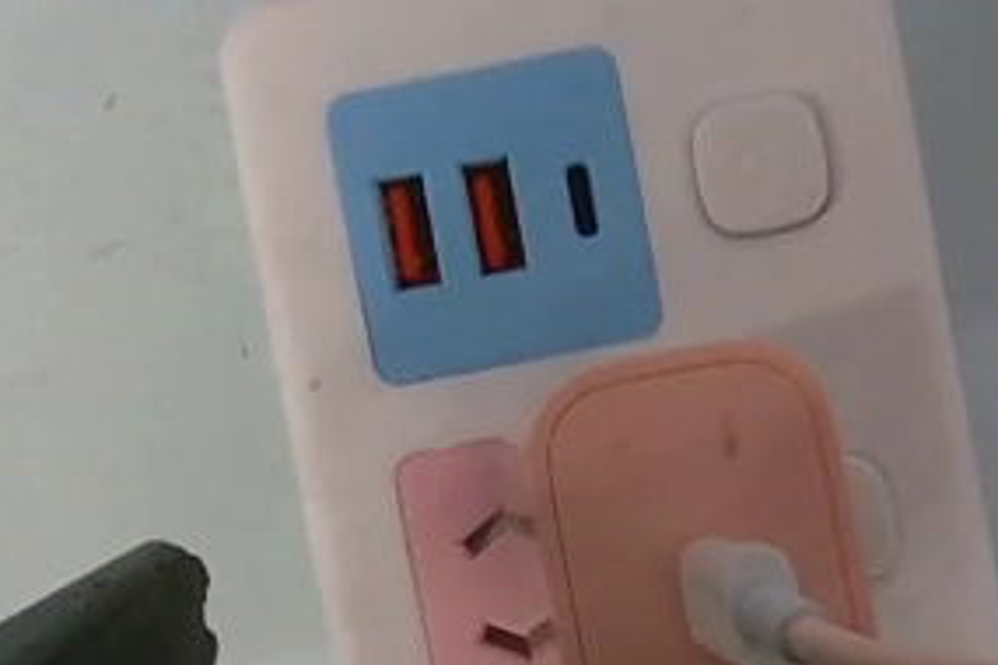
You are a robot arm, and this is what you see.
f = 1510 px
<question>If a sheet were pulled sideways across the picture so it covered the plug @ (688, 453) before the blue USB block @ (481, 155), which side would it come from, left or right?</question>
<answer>right</answer>
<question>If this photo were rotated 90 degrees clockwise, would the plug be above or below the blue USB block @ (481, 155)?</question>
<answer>below</answer>
